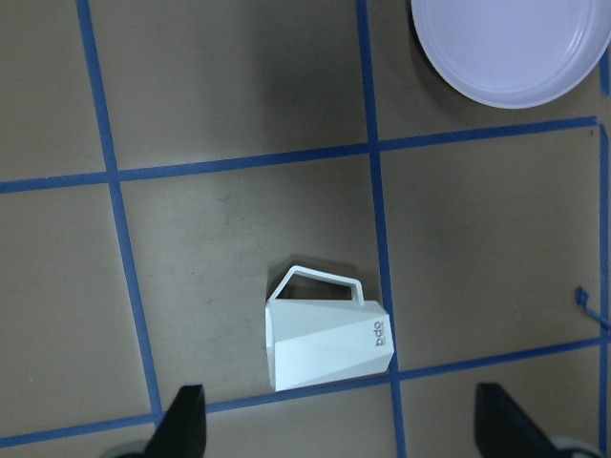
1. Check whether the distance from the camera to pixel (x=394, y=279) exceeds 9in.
Yes
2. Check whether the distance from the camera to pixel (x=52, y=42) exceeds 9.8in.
Yes
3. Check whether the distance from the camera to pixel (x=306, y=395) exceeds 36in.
No
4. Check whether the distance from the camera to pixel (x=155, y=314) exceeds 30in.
No
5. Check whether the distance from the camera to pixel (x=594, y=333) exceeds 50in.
No
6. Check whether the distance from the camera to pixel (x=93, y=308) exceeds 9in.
Yes
